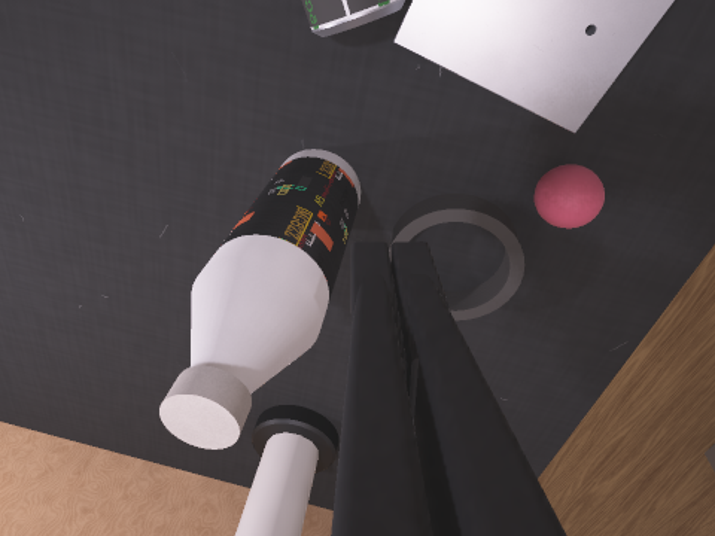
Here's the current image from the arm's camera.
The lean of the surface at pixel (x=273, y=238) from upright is 0 deg.
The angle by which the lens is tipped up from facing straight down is 36 deg.
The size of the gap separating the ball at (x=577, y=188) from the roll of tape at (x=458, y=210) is 2.0 centimeters.
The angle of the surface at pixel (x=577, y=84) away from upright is 90 deg.
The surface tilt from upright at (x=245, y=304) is 25 deg.
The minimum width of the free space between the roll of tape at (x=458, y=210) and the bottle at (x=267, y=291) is 3.1 centimeters.
